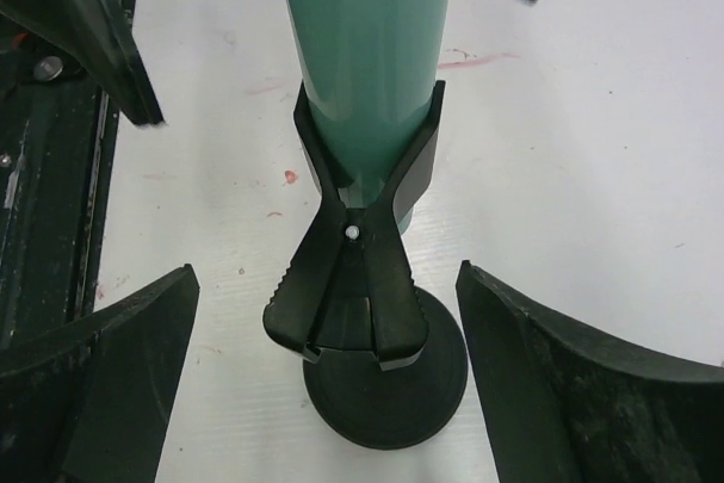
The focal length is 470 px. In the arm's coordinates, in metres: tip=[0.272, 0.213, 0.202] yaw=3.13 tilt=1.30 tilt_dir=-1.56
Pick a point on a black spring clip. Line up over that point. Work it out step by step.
Black spring clip: at (354, 228)
Where the gripper would land: (326, 279)
Gap right in the picture ≈ 0.011 m
Gap up in the picture ≈ 0.005 m
Picture right, in the arm's axes = (cos(yaw), sin(yaw)) = (cos(3.13), sin(3.13)) = (-1.000, 0.012)
Picture up, in the arm's axes = (-sin(yaw), cos(yaw)) = (-0.012, -1.000)
Move = gap right × picture right + gap up × picture up = 0.011 × (-1.000, 0.012) + 0.005 × (-0.012, -1.000) = (-0.011, -0.005) m
Target = tip + move = (0.272, 0.213) + (-0.011, -0.005) = (0.261, 0.208) m
Distance to move = √((-0.011)² + (-0.005)²) = 0.012 m
Already lined up (within 0.02 m)? 0.012 < 0.02, so yes
